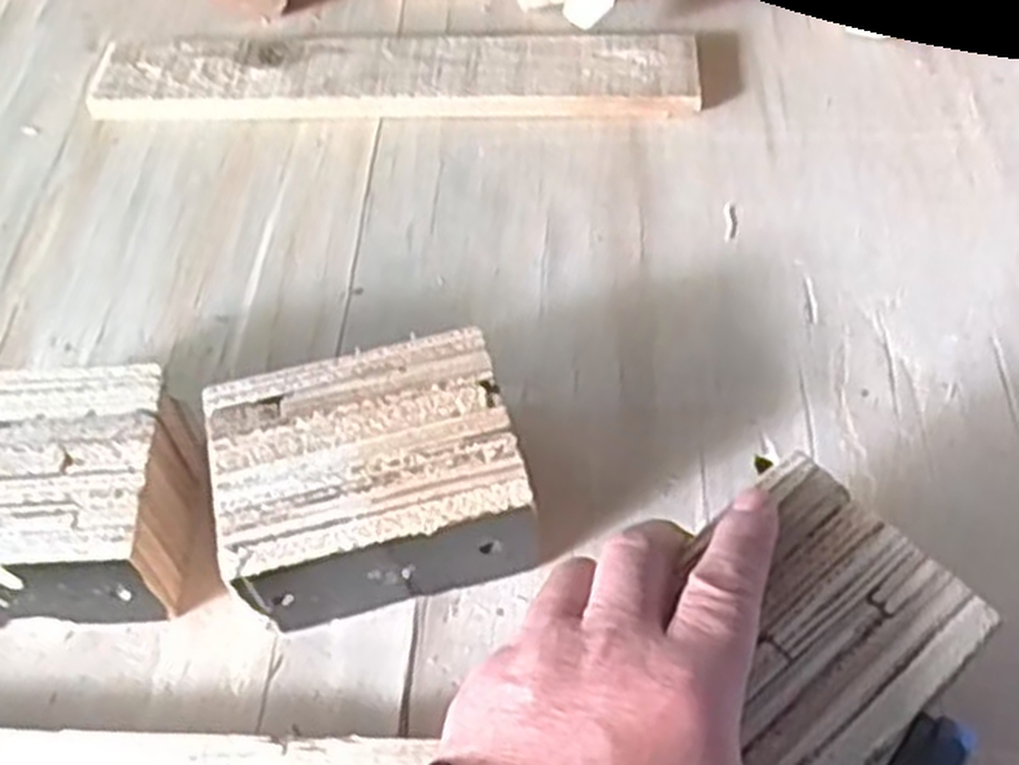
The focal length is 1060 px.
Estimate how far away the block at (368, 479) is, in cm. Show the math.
Opposite edges: (213, 520), (521, 452)
True size ≈ 13.4 cm
Size in the image = √((521 - 213)² + (520 - 452)²) = 315 px
Distance from the camera = focal length · true size / size in the image = 1060 · 13.4 / 315 = 45.1 cm
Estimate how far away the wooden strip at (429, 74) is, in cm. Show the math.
Opposite edges: (92, 78), (701, 78)
True size ≈ 37.0 cm
Size in the image = 701 - 92 = 609 px
Distance from the camera = focal length · true size / size in the image = 1060 · 37.0 / 609 = 64.4 cm
